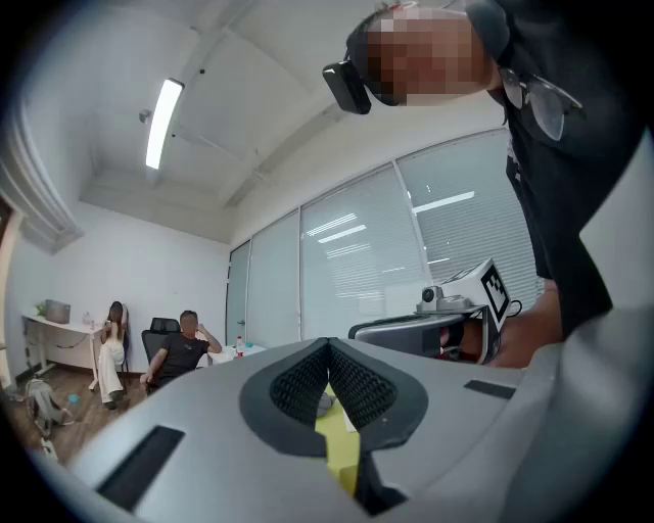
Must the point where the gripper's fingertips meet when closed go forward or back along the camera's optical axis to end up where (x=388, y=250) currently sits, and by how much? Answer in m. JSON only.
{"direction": "forward", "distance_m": 0.920}

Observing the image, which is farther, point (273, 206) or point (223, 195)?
point (223, 195)

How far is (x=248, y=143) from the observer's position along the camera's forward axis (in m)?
1.850

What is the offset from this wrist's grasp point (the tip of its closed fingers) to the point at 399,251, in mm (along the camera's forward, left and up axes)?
(873, -478, 128)

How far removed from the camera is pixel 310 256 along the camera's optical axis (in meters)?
1.472

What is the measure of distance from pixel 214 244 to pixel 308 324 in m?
2.612

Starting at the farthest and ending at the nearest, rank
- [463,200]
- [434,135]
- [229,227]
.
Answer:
[229,227] > [434,135] > [463,200]

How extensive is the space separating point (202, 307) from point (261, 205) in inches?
82.05

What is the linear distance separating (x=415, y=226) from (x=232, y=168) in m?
2.974

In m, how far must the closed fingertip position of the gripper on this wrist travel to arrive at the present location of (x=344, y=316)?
1.104

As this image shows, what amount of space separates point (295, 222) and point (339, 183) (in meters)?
0.655

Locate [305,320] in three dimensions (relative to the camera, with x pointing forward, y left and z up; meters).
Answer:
(1.372, 0.204, -0.534)

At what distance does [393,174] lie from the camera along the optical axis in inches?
42.63

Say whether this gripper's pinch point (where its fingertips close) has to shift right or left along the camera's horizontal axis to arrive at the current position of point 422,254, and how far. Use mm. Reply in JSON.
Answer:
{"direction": "right", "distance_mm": 586}

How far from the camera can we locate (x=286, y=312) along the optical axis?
5.031ft

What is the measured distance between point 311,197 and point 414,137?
1.141m

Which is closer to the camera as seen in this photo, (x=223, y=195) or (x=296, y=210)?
(x=296, y=210)

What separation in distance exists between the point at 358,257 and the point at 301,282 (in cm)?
61.8

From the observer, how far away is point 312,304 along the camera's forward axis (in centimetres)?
135.8

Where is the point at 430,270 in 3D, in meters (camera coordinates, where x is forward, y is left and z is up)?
(0.829, -0.626, -0.045)

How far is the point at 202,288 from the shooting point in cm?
233.1

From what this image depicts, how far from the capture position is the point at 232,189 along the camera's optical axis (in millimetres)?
2512

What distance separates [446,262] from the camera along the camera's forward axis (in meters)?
0.781

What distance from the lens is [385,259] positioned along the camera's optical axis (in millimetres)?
1035

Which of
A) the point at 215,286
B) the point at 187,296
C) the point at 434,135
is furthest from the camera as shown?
the point at 215,286

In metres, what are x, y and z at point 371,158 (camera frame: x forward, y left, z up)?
(1.221, -0.405, 0.951)

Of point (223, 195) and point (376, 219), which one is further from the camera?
point (223, 195)
